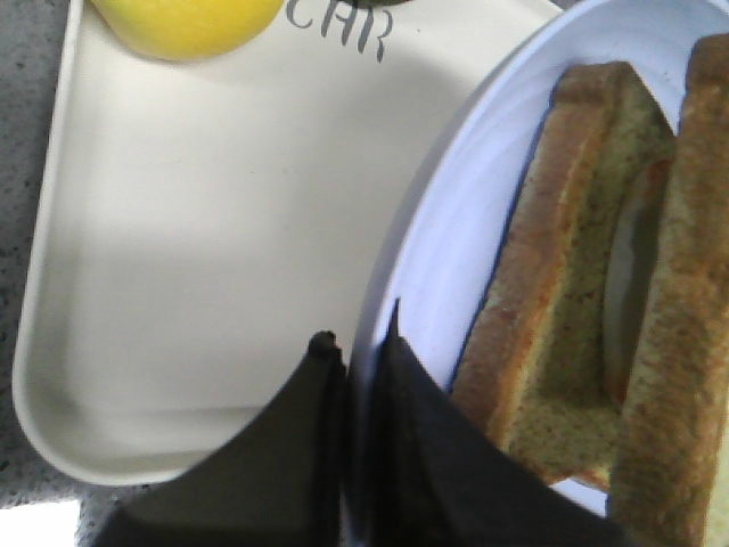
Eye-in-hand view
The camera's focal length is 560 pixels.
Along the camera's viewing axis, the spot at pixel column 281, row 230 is 24.1 centimetres out.
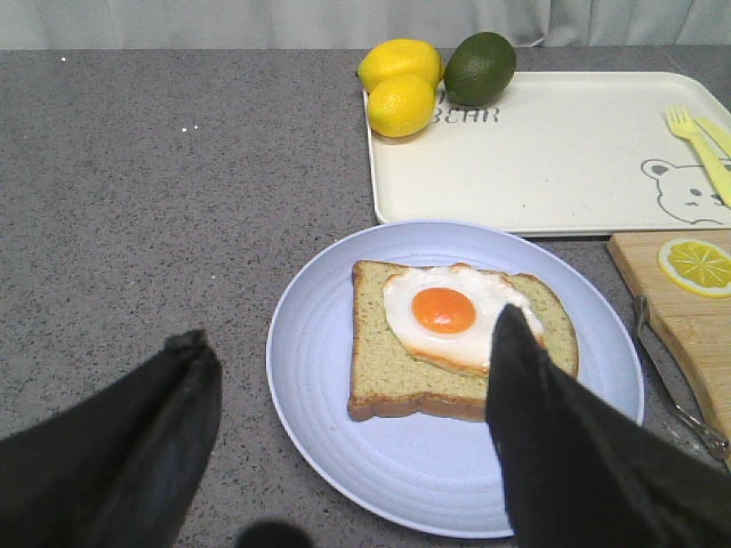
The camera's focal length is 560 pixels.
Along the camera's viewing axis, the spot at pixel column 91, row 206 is 47.4 centimetres out.
